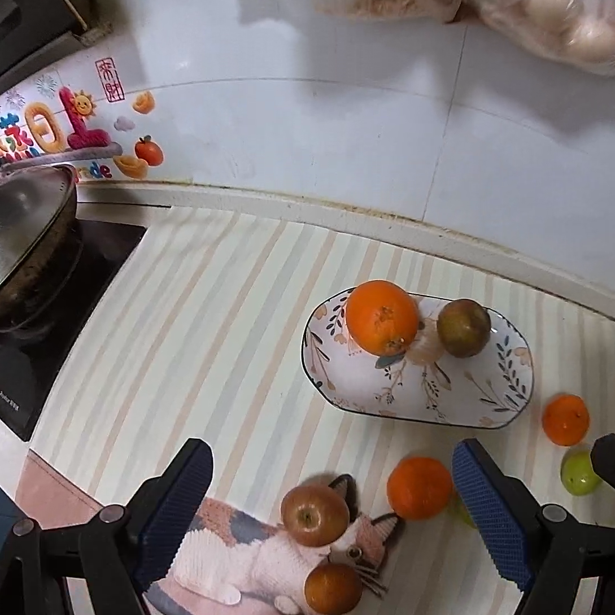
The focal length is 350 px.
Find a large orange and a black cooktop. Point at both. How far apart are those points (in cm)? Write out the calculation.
Large orange: at (382, 326), depth ≈ 33.6 cm
Black cooktop: at (46, 353), depth ≈ 39.6 cm
Gap across the image ≈ 48.2 cm
Depth gap = 39.6 - 33.6 = 6.0 cm
Total distance = √(gap across the image² + depth gap²) = √(48.2² + 6.0²) = 48.6 cm
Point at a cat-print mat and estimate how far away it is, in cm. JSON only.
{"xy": [238, 562], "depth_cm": 29.5}
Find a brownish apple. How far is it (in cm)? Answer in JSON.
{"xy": [464, 327], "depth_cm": 34.9}
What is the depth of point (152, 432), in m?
0.356
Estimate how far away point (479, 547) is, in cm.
29.9
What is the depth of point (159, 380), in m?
0.385
